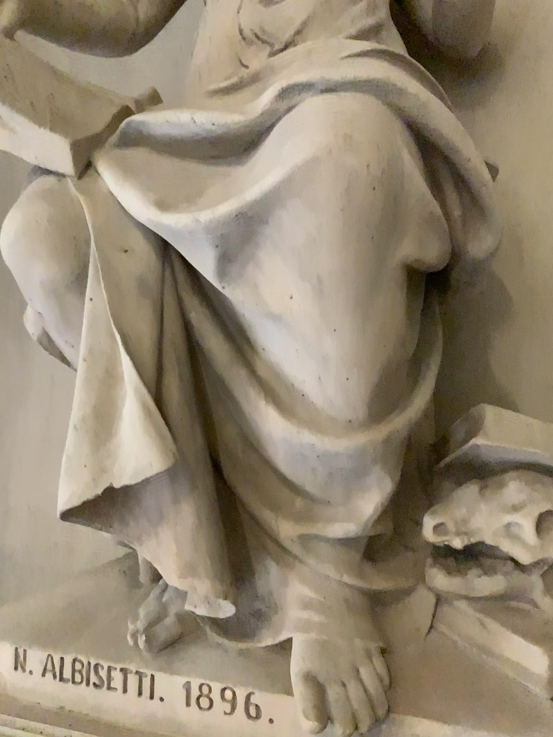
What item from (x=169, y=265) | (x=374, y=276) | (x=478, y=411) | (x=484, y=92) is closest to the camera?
(x=374, y=276)

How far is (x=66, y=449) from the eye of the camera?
120cm

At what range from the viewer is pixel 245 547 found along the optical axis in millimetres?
1430

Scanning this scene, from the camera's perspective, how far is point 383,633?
134 cm

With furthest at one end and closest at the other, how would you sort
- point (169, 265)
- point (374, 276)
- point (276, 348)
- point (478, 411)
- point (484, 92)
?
point (484, 92)
point (478, 411)
point (169, 265)
point (276, 348)
point (374, 276)

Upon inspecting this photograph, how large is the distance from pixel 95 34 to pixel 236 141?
0.93 m

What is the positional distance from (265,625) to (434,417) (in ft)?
3.37

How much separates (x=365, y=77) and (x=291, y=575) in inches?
40.3

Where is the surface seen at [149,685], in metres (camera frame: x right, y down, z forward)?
(-0.28, 0.70, 1.34)

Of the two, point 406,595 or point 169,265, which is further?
point 406,595

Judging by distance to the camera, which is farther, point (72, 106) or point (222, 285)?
point (72, 106)

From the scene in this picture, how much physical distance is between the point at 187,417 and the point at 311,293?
36 centimetres

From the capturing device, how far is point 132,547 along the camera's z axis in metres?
1.39

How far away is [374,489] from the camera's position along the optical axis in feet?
4.14

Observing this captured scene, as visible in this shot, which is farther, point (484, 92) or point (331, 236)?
point (484, 92)

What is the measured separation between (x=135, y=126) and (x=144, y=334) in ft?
1.60

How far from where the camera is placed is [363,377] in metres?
1.14

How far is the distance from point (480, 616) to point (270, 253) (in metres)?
0.87

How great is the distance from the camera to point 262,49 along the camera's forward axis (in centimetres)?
164

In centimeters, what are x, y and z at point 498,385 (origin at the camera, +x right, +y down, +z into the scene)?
(73, 6, 205)

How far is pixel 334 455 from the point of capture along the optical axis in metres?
1.19

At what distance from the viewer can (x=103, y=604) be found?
5.04 ft

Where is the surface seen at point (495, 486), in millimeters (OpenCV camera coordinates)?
(473, 261, 1337)
